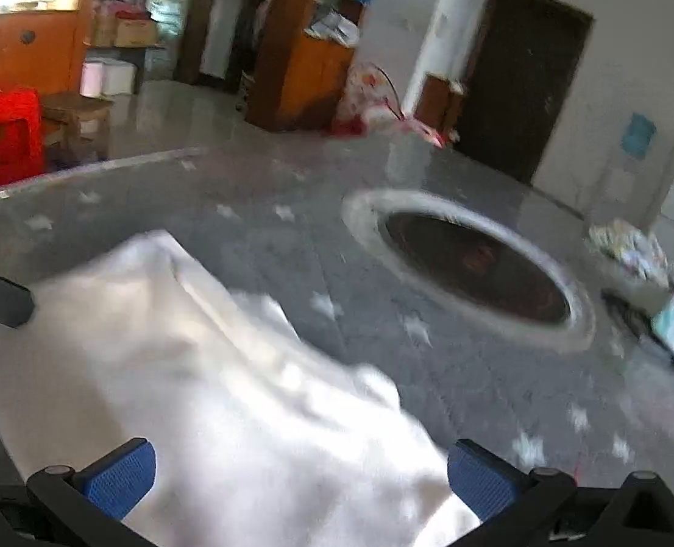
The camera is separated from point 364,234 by 0.448 metres.
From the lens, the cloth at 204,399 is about 0.188 metres away.
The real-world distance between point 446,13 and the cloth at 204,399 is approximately 4.127 metres.
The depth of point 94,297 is 0.224 metres.
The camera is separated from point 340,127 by 3.584 metres.
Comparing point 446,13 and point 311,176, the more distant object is point 446,13.
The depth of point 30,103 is 1.390 metres.
